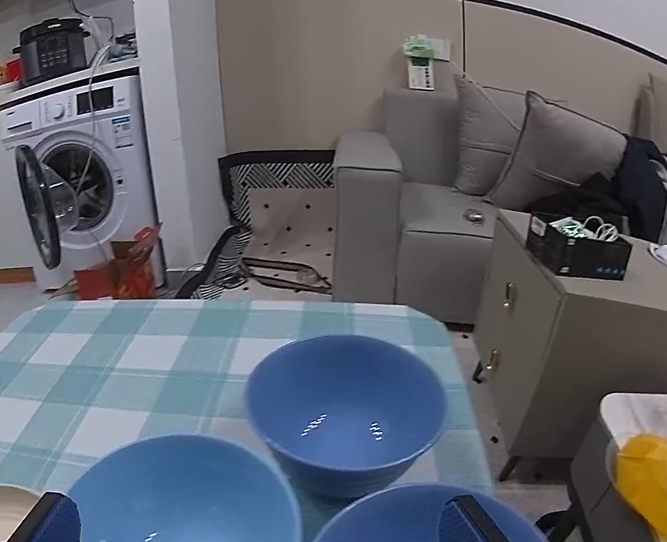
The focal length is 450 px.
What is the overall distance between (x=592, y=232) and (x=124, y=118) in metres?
1.400

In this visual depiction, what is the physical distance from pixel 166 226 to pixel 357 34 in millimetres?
1142

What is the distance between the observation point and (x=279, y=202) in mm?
2059

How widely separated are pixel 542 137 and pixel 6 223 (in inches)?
85.37

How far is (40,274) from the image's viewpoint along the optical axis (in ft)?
5.303

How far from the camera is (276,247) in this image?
2.032 m

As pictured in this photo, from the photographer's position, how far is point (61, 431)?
39.5cm

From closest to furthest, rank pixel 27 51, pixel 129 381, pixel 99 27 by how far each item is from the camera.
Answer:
pixel 129 381 < pixel 27 51 < pixel 99 27

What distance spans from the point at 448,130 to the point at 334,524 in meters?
1.741

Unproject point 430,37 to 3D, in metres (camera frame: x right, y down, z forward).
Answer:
(0.443, -1.020, 1.699)

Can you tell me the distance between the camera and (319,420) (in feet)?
1.324

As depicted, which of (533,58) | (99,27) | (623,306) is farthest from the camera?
(533,58)

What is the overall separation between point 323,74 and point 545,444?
1636 millimetres

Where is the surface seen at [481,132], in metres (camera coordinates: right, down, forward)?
(0.566, -0.545, 1.569)

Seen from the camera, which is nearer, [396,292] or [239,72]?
[396,292]

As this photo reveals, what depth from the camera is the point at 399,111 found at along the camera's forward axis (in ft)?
5.704

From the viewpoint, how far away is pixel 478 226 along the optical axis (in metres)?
1.321

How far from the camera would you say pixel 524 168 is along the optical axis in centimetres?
140.2

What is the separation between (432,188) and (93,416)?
4.982 feet

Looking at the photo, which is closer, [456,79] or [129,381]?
[129,381]

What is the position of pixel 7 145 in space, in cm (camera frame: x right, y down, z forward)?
(-121.9, -58.2, 135.9)

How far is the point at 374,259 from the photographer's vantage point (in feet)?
4.358
